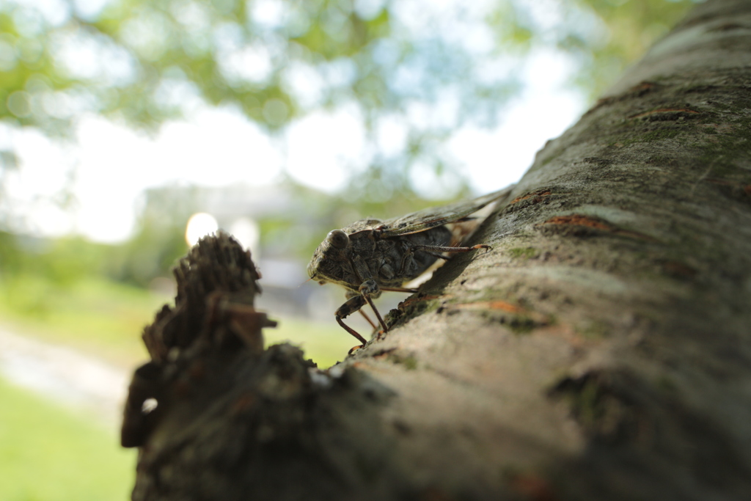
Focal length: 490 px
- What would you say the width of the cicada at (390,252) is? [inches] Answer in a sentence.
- The breadth of the cicada at (390,252) is about 0.6 in.
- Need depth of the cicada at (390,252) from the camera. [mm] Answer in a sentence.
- The depth of the cicada at (390,252) is 87 mm.
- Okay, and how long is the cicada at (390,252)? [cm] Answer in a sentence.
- Tip to tip, the cicada at (390,252) measures about 3.8 cm.
